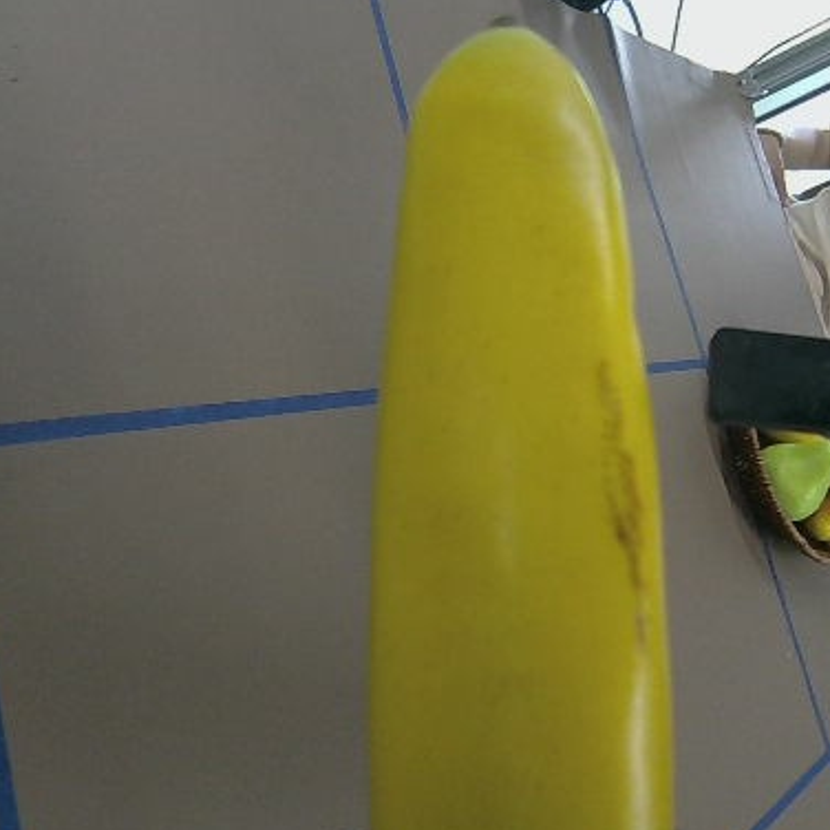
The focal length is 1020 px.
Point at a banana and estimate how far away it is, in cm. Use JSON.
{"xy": [522, 694], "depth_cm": 12.3}
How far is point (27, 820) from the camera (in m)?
0.423
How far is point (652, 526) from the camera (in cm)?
13.6
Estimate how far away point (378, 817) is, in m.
0.131
